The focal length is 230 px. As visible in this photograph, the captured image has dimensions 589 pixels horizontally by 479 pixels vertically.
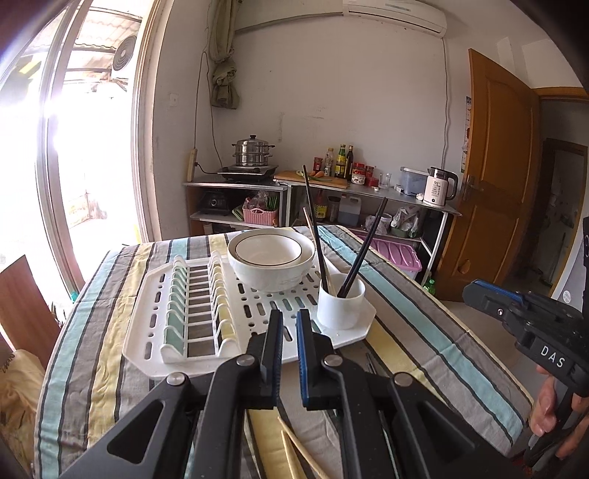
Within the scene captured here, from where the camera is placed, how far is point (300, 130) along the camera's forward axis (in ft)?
5.061

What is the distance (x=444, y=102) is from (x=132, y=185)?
2317mm

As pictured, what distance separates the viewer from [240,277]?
0.377 m

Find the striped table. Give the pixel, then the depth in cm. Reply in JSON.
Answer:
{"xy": [412, 331], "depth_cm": 33.7}

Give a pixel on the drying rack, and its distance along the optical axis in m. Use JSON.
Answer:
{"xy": [154, 346], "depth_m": 0.260}

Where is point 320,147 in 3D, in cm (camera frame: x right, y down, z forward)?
(22.1, -83.8, 156.6)

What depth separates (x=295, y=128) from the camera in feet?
5.053

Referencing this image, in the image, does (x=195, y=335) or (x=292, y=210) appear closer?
(x=195, y=335)

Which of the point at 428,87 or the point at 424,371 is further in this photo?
the point at 428,87

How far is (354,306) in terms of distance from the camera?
306 mm

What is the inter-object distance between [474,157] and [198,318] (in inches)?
65.40

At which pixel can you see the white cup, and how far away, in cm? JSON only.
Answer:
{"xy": [340, 303], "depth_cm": 30.1}

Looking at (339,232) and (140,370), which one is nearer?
(140,370)

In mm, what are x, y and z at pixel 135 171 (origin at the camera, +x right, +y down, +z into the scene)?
(-953, -527, 1063)

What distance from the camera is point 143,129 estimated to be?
3.174ft

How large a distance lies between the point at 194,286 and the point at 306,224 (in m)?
1.384

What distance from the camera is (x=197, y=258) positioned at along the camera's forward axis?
0.495m

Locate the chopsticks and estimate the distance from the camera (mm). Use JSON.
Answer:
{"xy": [319, 254], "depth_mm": 333}

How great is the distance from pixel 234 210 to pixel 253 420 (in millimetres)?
1417

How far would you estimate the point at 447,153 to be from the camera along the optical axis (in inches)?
52.53

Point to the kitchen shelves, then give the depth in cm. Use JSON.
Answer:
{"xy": [368, 192], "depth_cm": 126.5}

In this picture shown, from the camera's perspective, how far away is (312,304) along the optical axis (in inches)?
15.11
